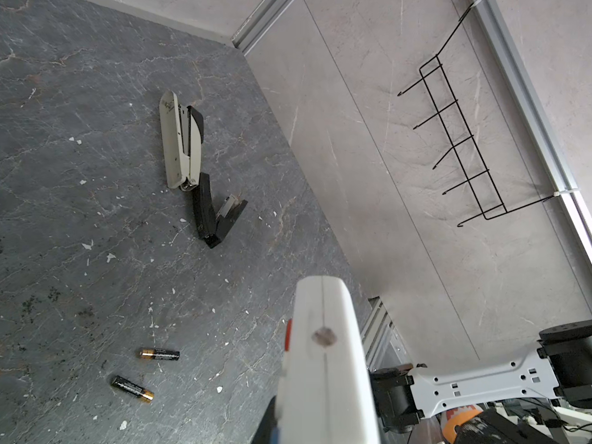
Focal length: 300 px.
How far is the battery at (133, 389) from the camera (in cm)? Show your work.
True span: about 4.4 cm
Opposite edges: (113, 379), (152, 399)
Apparent span = sqrt((152 - 113)^2 + (399 - 379)^2) = 44 px
Distance = focal length * true span / apparent span = 300 * 4.4 / 44 = 30.0 cm
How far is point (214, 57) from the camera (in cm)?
64.6
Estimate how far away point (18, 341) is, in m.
0.27
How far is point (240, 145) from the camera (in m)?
0.61
